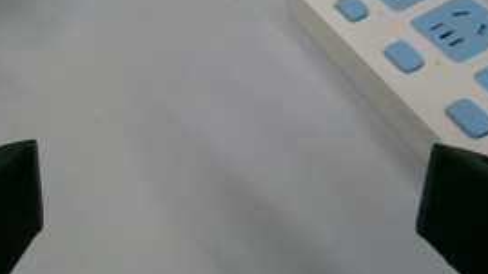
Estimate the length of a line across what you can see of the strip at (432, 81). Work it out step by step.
Actual span ≈ 8.0 cm
Edges: (397, 132), (487, 2)
Span in pixels = √((487 - 397)² + (132 - 2)²) = 158 px
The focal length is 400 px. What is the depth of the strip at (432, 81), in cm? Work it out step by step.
Depth = focal length · actual span / span in pixels = 400 · 8.0 / 158 = 20.3 cm
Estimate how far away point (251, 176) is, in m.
0.213
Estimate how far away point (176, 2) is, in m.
0.298
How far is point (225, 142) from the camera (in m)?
0.228
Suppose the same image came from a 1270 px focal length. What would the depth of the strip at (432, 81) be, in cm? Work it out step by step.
Depth = focal length · actual span / span in pixels = 1270 · 8.0 / 158 = 64.3 cm
